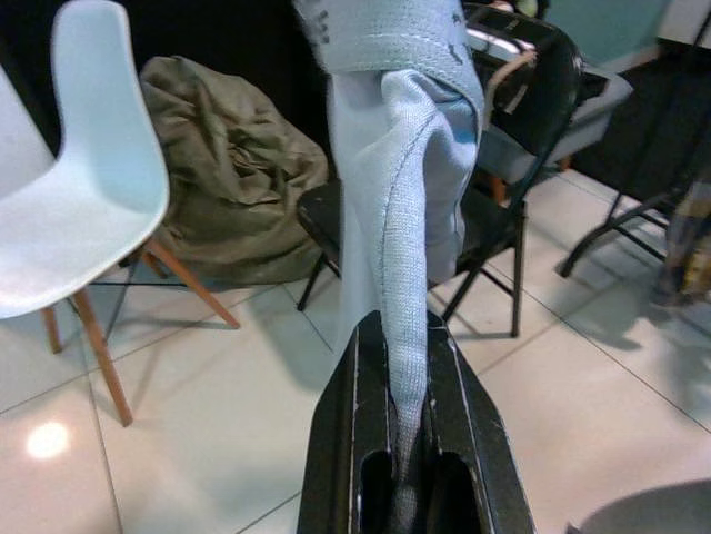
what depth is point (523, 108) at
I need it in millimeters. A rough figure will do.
about 835 mm
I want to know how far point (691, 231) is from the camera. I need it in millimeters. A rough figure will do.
about 1038 mm
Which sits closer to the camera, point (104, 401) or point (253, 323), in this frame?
point (104, 401)
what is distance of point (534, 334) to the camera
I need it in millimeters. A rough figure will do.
about 1198 mm
